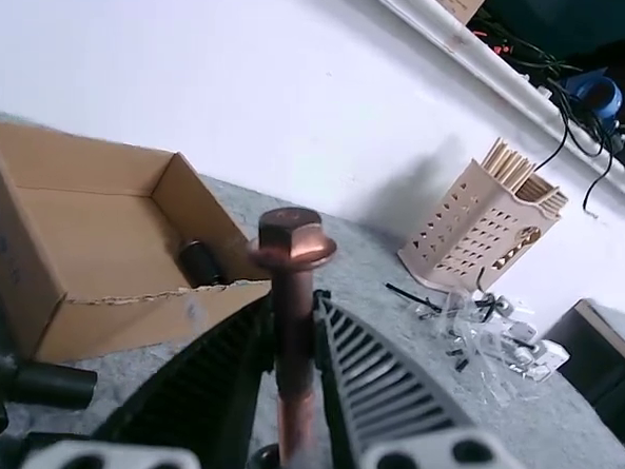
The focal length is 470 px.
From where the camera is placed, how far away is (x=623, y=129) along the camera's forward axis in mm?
786

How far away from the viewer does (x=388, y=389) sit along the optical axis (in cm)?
9.5

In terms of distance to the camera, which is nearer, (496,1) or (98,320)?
(98,320)

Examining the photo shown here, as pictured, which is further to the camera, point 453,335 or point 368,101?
point 368,101

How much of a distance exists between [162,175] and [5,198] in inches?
6.37

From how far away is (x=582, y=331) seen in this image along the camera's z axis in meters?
1.121

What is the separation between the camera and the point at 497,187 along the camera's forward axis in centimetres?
54.7

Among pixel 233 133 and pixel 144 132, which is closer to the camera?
pixel 144 132

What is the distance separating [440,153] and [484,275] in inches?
6.88

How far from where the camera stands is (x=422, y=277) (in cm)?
61.1

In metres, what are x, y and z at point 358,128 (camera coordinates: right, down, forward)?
(0.055, -0.126, 0.565)

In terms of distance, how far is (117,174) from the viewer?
372 mm

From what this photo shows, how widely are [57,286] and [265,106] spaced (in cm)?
33.2

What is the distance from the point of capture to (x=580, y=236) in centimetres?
91.0

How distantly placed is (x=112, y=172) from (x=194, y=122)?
13.0cm

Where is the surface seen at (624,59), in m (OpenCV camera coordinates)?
(0.580, -0.325, 0.889)

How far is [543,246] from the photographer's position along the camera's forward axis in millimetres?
878

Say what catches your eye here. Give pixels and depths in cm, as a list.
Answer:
- copper bolt (293, 323): 12.9 cm
